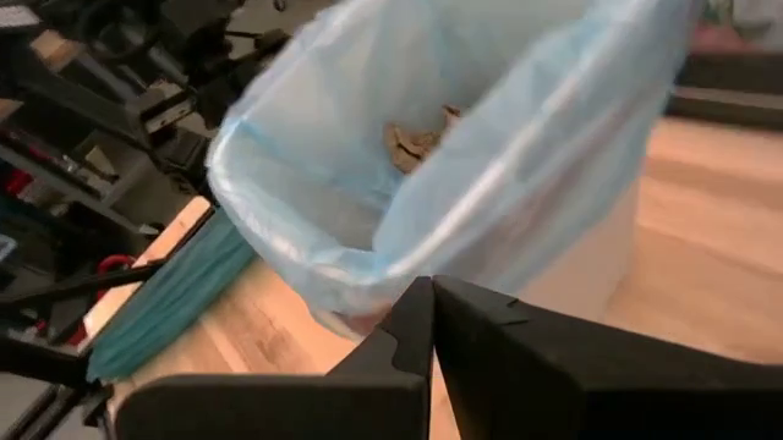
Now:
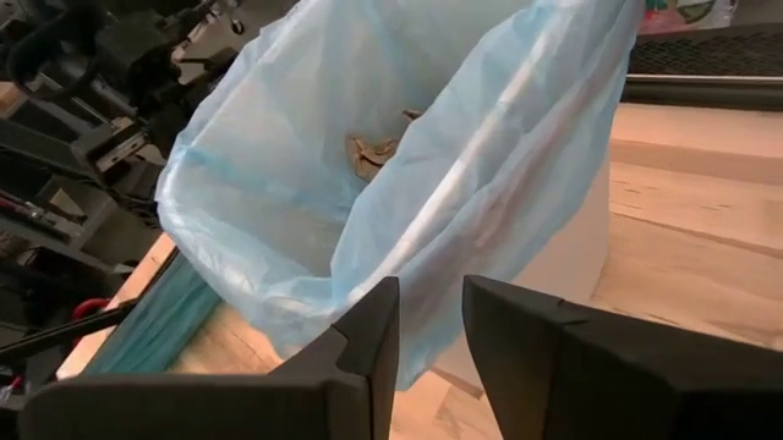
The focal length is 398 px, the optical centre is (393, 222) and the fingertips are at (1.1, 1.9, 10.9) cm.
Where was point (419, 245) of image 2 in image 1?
[458, 231]
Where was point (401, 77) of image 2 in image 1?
[444, 73]
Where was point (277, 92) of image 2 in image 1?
[327, 76]
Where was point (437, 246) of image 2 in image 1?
[474, 236]
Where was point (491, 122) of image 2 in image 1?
[533, 127]
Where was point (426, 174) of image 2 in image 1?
[468, 169]
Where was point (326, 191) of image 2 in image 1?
[362, 174]
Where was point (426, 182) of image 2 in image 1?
[467, 176]
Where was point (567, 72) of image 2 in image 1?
[611, 86]
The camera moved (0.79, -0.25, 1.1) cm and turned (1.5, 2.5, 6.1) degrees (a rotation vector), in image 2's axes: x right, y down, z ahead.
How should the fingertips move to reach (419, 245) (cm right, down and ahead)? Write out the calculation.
Match in image 1: (458, 231)
Lens distortion: small
Corrected for the turn = (458, 231) rotated by (-1.5, -2.5, -6.1) degrees = (441, 235)
Disparity in x = 441 − 419 = 22 px
Pixels from centre = 441 − 393 = 48 px
Depth = (focal length × move right − pixels from centre × move ahead) / disparity = (398 × 0.79 − 48 × 1.1) / 22 = (314.42 − 52.8) / 22 = 261.62 / 22 = 11.9 cm
Right of the camera = (x − centre x) × depth / focal length = (419 − 393) × 11.9 / 398 = 0.8 cm
Down from the camera = (y − centre y) × depth / focal length = (245 − 222) × 11.9 / 398 = 0.7 cm
From the fingertips = (right, down, depth) − fingertips = (0.8, 0.7, 11.9) − (1.1, 1.9, 10.9) = (-0.3, -1.2, 1.0) cm
Is that point where the fingertips would close? maybe
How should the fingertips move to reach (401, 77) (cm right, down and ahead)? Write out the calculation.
Match in image 1: (444, 73)
Lens distortion: small, but the shift is too small to rely on once the turn is undone
Depth by eye ≈ 29.2 cm
Right of the camera = (x − centre x) × depth / focal length = (401 − 393) × 29.2 / 398 = 0.6 cm
Down from the camera = (y − centre y) × depth / focal length = (77 − 222) × 29.2 / 398 = -10.6 cm
From the fingertips = (right, down, depth) − fingertips = (0.6, -10.6, 29.2) − (1.1, 1.9, 10.9) = (-0.5, -12.5, 18.3) cm
Is that point where the fingertips would close? no
